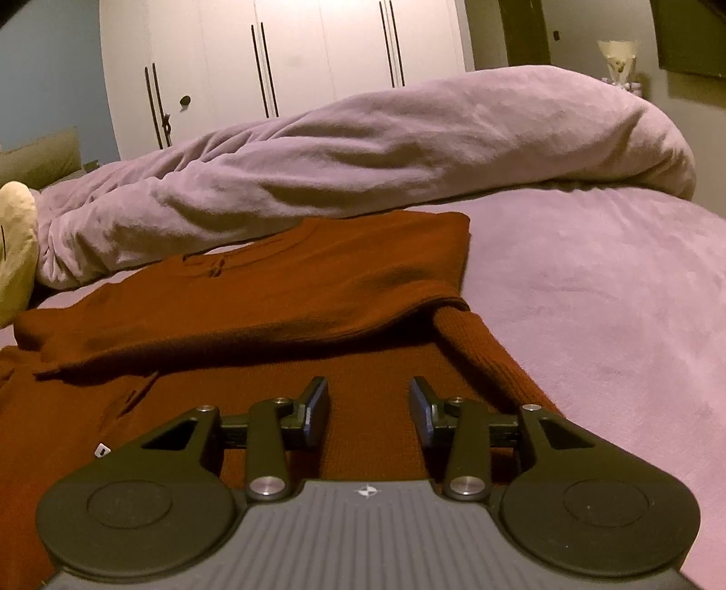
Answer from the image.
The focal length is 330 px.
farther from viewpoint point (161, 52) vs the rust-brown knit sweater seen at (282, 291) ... Point (161, 52)
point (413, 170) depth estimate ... 400 millimeters
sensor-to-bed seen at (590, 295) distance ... 196 millimeters
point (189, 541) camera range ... 38 millimeters
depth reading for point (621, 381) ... 134 millimeters
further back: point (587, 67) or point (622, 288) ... Point (587, 67)
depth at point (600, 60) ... 1548 millimeters
